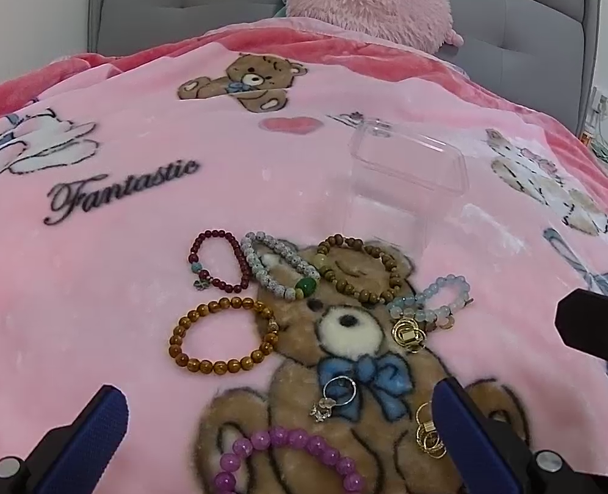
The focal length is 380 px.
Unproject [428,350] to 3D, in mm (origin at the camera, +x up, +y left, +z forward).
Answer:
(-66, -82, 228)

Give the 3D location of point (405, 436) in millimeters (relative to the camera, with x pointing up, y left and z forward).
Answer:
(-101, -57, 179)

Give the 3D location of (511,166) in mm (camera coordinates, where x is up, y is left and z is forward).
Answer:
(121, -297, 472)

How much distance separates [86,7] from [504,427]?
4.460 ft

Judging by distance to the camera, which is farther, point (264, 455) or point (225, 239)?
point (225, 239)

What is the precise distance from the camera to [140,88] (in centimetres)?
55.5

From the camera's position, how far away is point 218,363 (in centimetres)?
19.6

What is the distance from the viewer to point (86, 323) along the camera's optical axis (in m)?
0.211

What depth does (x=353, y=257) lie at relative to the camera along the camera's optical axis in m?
0.297

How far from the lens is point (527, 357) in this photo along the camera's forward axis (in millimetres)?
222

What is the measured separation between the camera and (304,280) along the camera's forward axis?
25.6 cm

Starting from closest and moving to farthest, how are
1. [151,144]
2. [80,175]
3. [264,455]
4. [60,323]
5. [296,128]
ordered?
[264,455], [60,323], [80,175], [151,144], [296,128]

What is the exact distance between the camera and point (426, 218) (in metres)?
0.347

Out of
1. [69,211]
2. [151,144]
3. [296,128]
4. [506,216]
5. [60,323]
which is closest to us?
[60,323]

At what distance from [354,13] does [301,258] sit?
715 mm

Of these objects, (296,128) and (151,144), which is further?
(296,128)

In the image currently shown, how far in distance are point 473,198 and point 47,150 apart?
0.488 metres

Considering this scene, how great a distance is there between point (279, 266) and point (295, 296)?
0.038m

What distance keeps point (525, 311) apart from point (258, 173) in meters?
0.276

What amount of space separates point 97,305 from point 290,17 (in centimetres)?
74.7

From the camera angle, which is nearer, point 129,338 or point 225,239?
point 129,338

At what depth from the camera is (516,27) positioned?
790 millimetres

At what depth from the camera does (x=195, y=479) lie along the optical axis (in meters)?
0.147
